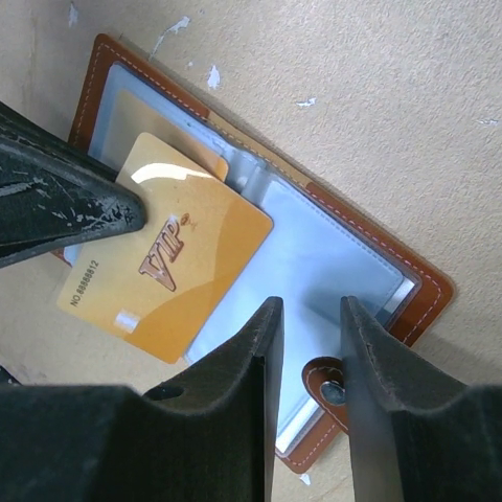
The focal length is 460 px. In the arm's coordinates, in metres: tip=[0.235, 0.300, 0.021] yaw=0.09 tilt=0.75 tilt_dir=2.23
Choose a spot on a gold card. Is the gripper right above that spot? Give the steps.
Gold card: at (152, 277)
Where the gripper would land: (325, 294)
Gap right in the image ≈ -0.067 m
Gap up in the image ≈ 0.001 m
Image right, in the arm's axes = (cos(yaw), sin(yaw)) = (cos(0.09), sin(0.09)) = (0.996, 0.090)
Image up, in the arm's axes = (-sin(yaw), cos(yaw)) = (-0.090, 0.996)
Move = gap right × image right + gap up × image up = -0.067 × (0.996, 0.090) + 0.001 × (-0.090, 0.996) = (-0.067, -0.005) m
Goal = tip + move = (0.235, 0.300) + (-0.067, -0.005) = (0.168, 0.295) m
Distance to move = √((-0.067)² + (-0.005)²) = 0.067 m
Lined up (within 0.02 m)? 0.067 ≥ 0.02, so no
